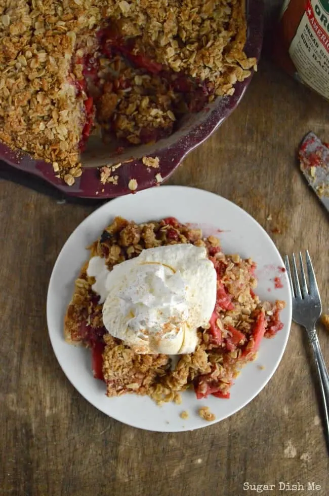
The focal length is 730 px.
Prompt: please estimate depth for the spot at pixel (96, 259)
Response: 22.5 in or so.

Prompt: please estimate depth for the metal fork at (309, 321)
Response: 23.5 in or so.

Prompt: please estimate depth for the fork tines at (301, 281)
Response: 23.5 in or so.

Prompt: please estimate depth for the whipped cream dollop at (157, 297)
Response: 20.4 in or so.

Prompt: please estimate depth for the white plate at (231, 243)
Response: 22.9 in or so.

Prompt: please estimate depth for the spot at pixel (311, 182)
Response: 23.6 in or so.

